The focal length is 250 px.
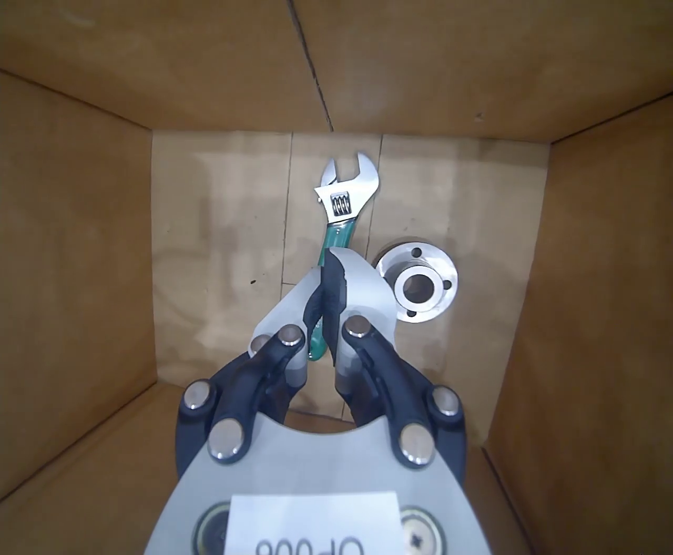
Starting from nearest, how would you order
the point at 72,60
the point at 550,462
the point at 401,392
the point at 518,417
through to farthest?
the point at 401,392 < the point at 72,60 < the point at 550,462 < the point at 518,417

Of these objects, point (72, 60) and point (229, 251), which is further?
point (229, 251)

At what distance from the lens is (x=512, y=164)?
0.532ft

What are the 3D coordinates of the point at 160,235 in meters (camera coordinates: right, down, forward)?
(-0.140, -0.025, 0.204)

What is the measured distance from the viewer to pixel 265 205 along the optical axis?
7.47 inches

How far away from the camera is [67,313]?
6.03 inches

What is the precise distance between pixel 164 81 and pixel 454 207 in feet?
0.608

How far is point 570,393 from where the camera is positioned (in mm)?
122

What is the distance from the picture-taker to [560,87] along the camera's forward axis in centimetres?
9.5

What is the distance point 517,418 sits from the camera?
0.525ft

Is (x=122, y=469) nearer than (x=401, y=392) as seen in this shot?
No

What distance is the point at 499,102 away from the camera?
0.379 feet

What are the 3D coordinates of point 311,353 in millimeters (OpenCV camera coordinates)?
(-14, 68, 196)

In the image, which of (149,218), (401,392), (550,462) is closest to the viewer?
(401,392)

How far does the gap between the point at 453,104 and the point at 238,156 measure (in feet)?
0.482

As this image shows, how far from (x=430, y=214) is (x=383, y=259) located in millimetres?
46

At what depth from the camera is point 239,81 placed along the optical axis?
11.8 cm

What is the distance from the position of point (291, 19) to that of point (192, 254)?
175mm

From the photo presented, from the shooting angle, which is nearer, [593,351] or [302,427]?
[593,351]

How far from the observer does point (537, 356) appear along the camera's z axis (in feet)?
0.498

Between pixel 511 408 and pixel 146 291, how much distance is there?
0.296 meters

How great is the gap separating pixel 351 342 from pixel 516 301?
16.2cm

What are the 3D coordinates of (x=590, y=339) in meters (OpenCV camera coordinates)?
(0.132, 0.037, 0.115)
